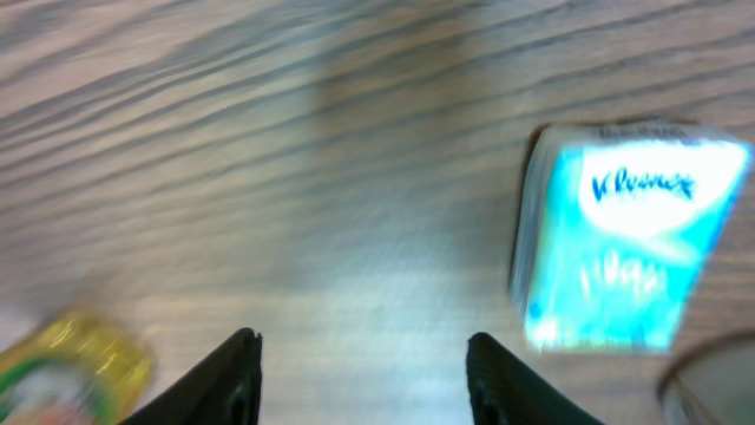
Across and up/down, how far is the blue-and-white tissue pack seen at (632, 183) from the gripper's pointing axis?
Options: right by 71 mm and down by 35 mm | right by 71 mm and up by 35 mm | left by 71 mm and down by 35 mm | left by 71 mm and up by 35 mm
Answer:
right by 71 mm and up by 35 mm
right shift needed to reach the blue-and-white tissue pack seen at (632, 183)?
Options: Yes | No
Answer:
Yes
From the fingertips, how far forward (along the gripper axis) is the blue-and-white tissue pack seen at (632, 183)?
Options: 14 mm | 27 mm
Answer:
27 mm
